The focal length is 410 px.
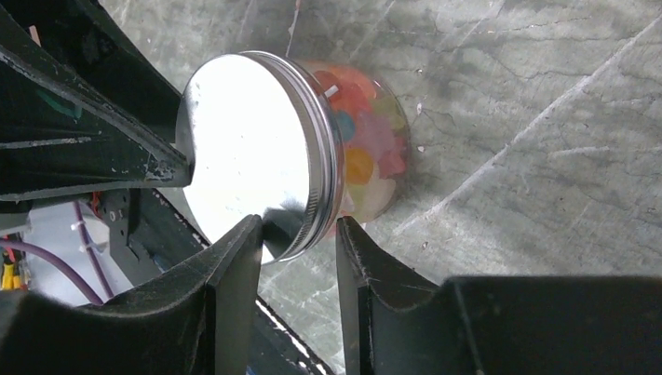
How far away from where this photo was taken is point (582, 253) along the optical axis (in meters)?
0.145

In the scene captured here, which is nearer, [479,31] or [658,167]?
[658,167]

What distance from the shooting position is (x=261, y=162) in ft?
0.471

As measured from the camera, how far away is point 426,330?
43 millimetres

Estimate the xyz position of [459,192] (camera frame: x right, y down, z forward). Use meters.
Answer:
(0.053, 0.002, 0.169)

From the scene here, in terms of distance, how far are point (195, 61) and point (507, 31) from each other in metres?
0.204

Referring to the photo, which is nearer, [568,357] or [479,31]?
[568,357]

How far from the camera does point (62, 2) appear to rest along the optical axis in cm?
16.4

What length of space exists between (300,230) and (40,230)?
0.560 m

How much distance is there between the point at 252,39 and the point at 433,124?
0.401 ft

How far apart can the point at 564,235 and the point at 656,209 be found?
0.091 ft

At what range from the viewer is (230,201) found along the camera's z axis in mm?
158

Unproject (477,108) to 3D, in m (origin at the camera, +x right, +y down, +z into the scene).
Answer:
(0.057, -0.031, 0.158)

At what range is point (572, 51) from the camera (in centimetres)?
13.4

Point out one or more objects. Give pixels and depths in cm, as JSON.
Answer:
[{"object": "capped jar", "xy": [392, 189], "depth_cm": 18.3}]

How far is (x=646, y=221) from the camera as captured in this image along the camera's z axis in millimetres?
132

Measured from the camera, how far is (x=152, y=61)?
1.010 ft
